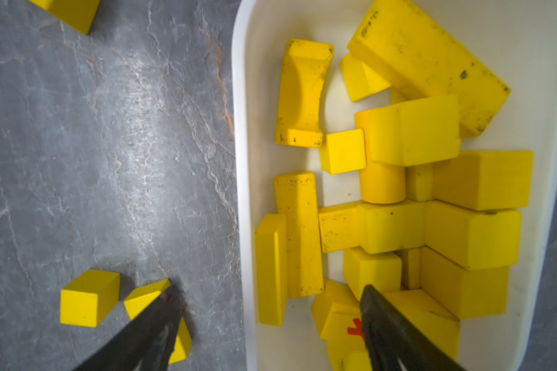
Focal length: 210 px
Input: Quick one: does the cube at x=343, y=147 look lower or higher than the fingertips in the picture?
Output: higher
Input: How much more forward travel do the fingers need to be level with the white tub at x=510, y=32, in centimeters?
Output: 7.0
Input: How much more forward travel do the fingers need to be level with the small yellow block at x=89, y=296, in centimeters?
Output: 3.3
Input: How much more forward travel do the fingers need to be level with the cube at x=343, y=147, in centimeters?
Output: 6.8
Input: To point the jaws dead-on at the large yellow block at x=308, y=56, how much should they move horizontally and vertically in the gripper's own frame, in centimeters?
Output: right: 2.3; up: 9.4
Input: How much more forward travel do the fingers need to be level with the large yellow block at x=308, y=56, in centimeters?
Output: 7.9
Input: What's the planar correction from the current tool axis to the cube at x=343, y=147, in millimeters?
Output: right: 49; up: 45
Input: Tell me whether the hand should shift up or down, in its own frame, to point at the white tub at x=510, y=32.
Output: up
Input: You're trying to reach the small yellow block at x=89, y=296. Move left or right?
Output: left
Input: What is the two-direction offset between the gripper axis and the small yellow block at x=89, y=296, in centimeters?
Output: left: 12.6; down: 4.6
